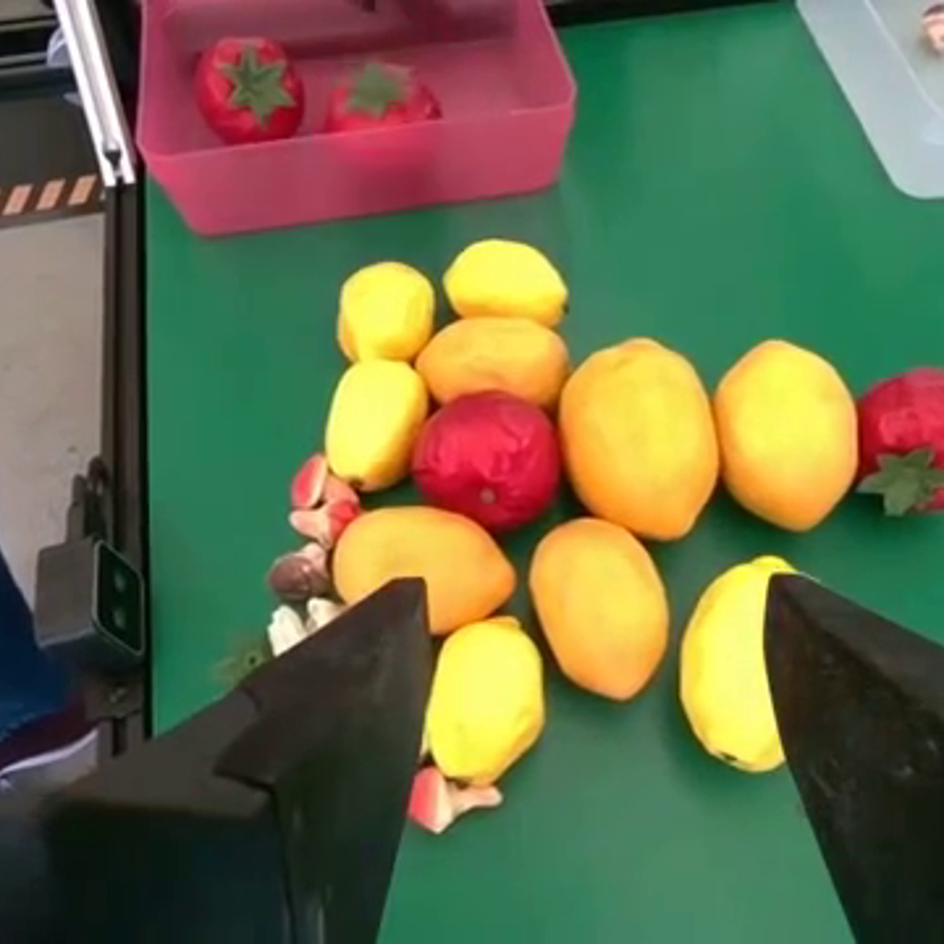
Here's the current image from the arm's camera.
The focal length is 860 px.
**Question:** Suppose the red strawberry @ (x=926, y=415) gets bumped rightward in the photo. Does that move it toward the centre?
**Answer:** no

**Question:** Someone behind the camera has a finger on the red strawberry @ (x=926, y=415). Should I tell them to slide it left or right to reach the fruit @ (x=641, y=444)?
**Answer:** left

